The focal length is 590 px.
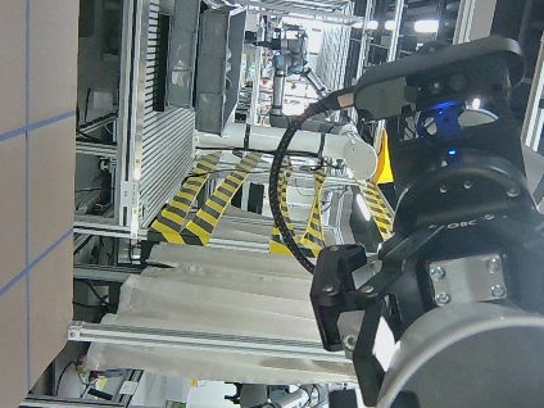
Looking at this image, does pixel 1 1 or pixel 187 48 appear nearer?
pixel 1 1

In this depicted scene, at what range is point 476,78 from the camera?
284mm

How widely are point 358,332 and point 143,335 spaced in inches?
50.87

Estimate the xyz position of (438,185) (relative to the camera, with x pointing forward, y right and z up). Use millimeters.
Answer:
(275, 78, 9)

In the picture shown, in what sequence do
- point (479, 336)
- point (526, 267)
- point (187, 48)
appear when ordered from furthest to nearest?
point (187, 48) → point (526, 267) → point (479, 336)

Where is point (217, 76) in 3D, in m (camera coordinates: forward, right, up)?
(2.043, -0.182, 0.431)

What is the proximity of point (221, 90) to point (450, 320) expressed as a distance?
1.95 meters

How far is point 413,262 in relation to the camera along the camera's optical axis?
9.71 inches

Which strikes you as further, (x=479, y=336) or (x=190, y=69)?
(x=190, y=69)

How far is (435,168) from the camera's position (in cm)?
28.0

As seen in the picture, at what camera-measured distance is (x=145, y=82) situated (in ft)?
6.09

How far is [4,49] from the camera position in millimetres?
886

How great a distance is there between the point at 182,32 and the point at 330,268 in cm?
182.3

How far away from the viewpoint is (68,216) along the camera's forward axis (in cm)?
124.6

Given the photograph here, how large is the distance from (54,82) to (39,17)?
0.13 m

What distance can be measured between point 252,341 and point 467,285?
131.2cm

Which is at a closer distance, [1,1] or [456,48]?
[456,48]

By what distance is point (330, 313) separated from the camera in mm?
255

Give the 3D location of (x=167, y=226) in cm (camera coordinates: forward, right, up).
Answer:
(209.2, -35.8, -7.8)

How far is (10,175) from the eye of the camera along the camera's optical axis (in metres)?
0.95

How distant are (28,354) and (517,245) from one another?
1.06m

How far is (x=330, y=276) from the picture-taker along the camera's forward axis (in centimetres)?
26.9

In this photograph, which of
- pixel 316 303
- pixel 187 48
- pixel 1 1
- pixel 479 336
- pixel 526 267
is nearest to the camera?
pixel 479 336
